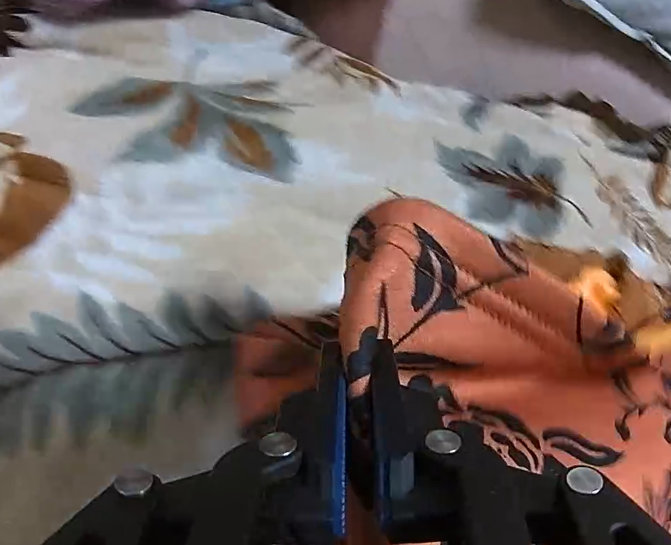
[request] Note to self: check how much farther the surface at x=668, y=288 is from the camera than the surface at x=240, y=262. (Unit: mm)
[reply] Around 111 millimeters
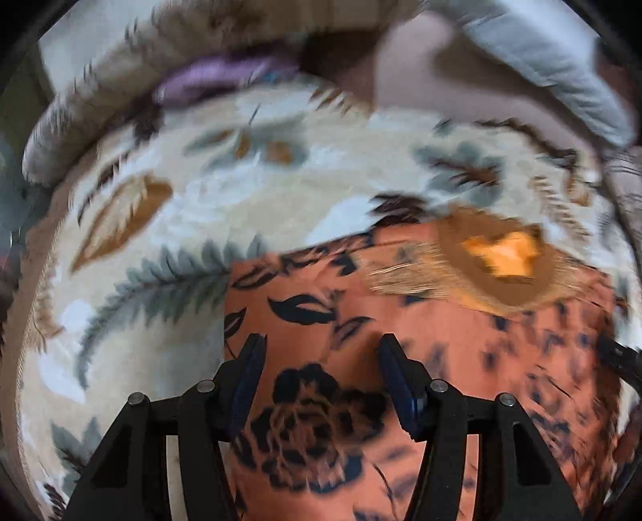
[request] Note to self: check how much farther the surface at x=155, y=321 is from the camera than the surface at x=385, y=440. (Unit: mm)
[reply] Around 44 millimeters
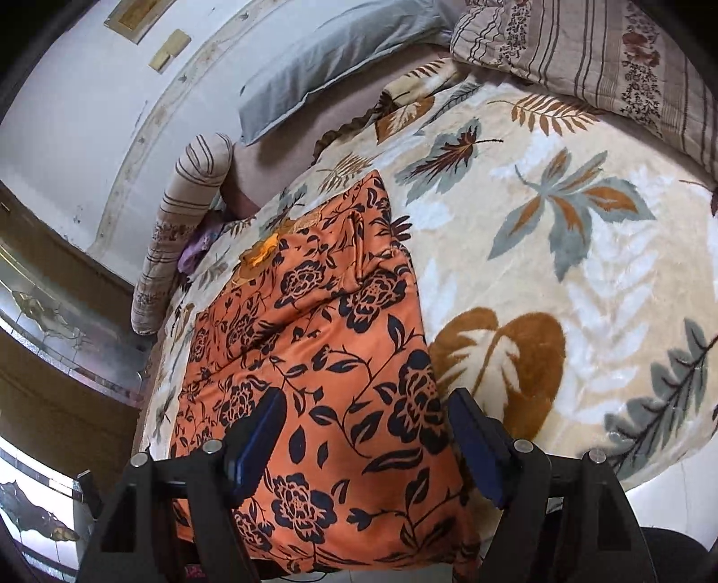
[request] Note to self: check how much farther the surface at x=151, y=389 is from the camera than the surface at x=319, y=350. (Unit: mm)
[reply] Around 397 millimeters
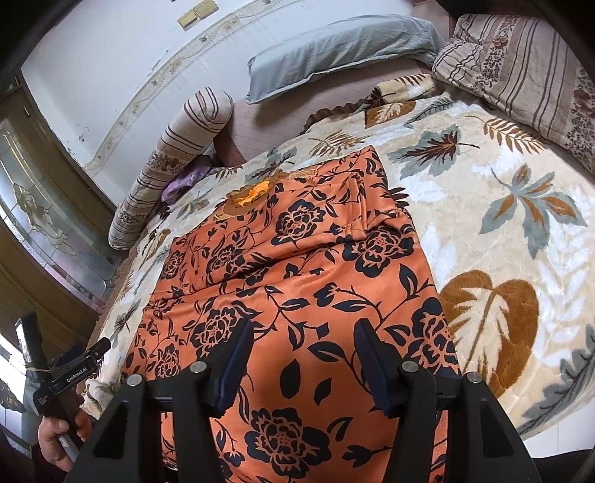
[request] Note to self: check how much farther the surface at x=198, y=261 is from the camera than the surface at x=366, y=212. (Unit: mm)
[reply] Around 105 millimeters
